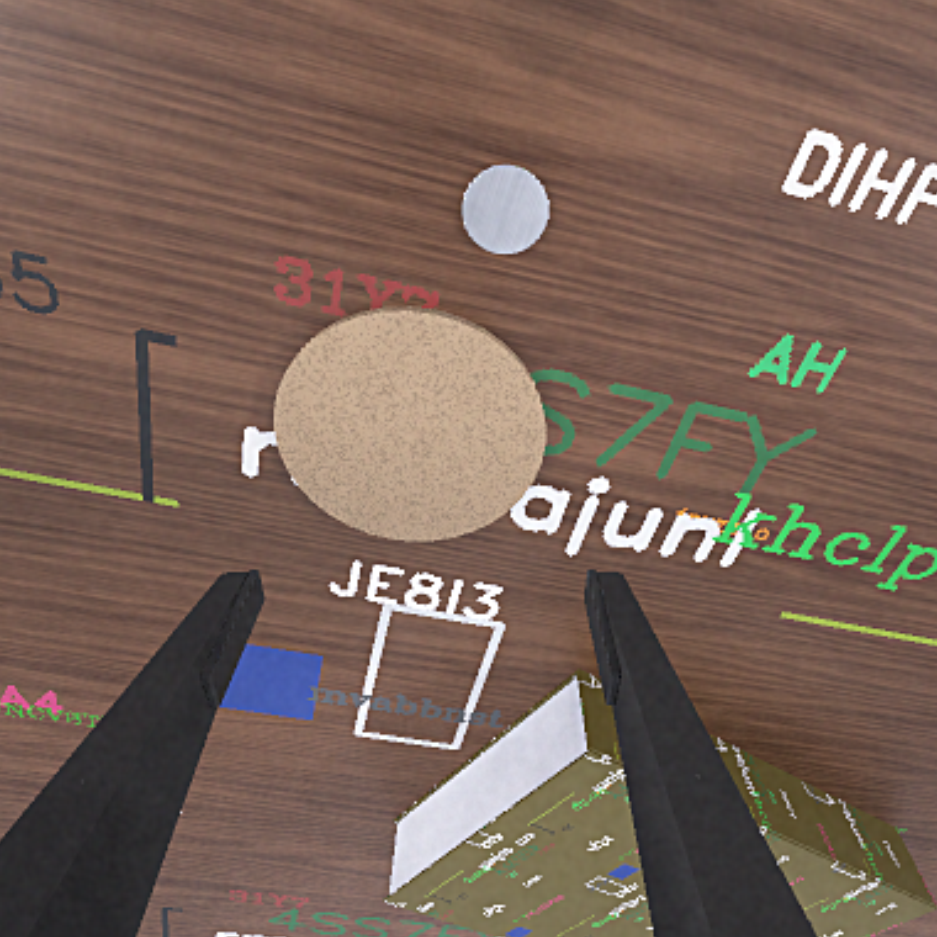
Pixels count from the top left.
horizontal and vertical TCP correction for the coin @ x=504, y=208	right: 1.8 cm and up: 6.1 cm
lateral correction for the coaster @ x=410, y=422	left
the book from gripper fingertips	21.8 cm
L/R of the point at x=104, y=346 w.r.t. gripper	left
lateral move to align with the point at x=504, y=551	right: 2.0 cm
